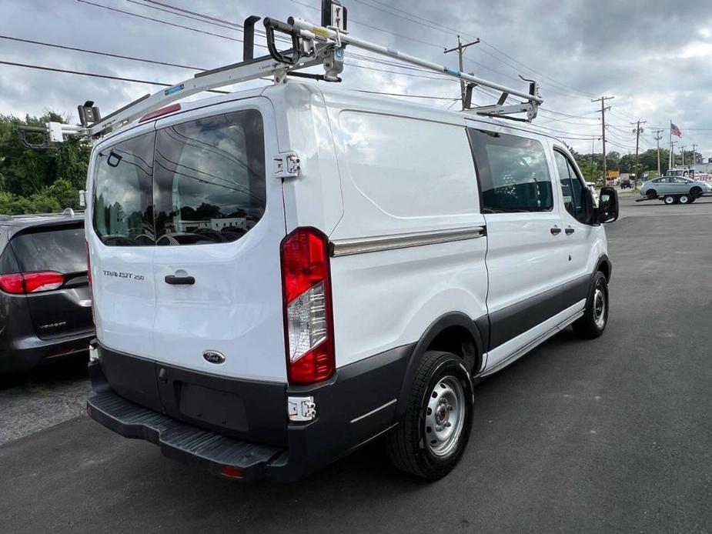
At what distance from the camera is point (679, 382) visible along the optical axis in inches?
169

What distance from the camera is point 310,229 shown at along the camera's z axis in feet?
7.25

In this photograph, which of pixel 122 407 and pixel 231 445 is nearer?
pixel 231 445

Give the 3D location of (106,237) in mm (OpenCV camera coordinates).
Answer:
(-1583, -188, 3221)

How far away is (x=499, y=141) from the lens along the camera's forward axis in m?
3.83

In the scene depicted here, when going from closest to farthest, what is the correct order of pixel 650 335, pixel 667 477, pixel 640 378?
pixel 667 477 < pixel 640 378 < pixel 650 335

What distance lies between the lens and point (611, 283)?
29.5ft

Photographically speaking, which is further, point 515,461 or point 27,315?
point 27,315

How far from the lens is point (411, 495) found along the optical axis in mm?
2893

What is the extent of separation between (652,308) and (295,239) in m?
6.41

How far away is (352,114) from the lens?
2537mm

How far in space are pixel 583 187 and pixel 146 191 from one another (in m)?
4.31

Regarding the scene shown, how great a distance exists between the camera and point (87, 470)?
342 cm

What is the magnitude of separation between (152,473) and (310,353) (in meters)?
1.84

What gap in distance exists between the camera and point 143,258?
2834 mm

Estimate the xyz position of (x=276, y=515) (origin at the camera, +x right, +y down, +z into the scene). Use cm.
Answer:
(-43, 136, 278)

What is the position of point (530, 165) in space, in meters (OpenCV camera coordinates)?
(1.47, -0.86, 4.28)

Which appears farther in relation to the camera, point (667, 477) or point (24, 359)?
point (24, 359)

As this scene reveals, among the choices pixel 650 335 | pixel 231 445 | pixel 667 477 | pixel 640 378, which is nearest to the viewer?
pixel 231 445

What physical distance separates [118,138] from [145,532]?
2292 mm

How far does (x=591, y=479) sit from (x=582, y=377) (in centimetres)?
178

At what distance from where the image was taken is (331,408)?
230 cm

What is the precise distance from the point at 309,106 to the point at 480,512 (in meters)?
2.24
